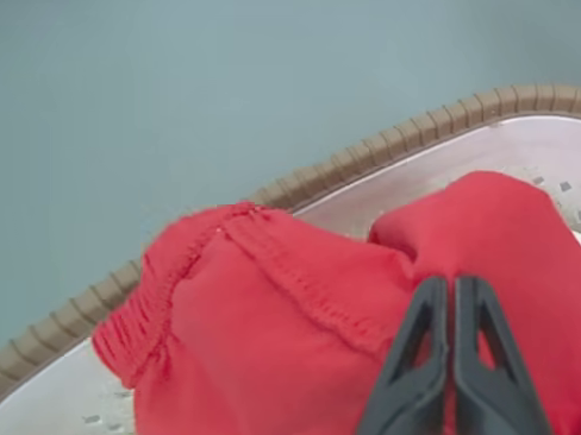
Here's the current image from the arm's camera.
> Let me know the depth of the spot at pixel (x=87, y=315). Roughly is fine.
0.19 meters
> Let me know the depth of the spot at pixel (x=453, y=60). Roughly is fine.
0.40 meters
> Let me know the depth of the spot at pixel (x=126, y=331). Roughly is fine.
0.16 meters
> Let me know the depth of the spot at pixel (x=330, y=131). Roughly is fine.
0.38 meters
> Let me know the depth of the spot at pixel (x=558, y=33). Roughly is fine.
0.40 meters
> Let me know the depth of the spot at pixel (x=42, y=106). Roughly is fine.
0.42 meters
> What's the spatial distance between the spot at pixel (x=453, y=60) and the spot at pixel (x=87, y=315)? Roughly is fine.
0.30 meters
